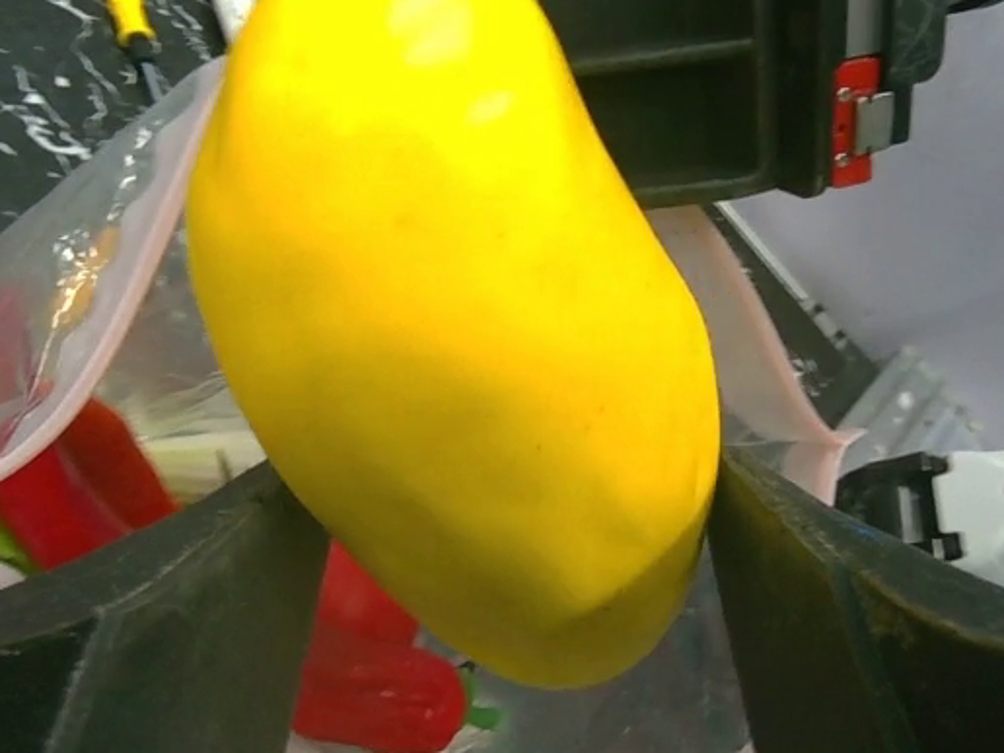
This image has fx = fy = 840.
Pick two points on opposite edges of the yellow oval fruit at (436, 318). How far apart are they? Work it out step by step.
Actual size ≈ 5.5 cm
Opposite edges: (248, 418), (640, 211)
Size in the image = √((640 − 248)² + (418 − 211)²) = 443 px
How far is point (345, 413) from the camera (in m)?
0.098
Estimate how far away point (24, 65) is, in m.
0.480
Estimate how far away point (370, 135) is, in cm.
8.7
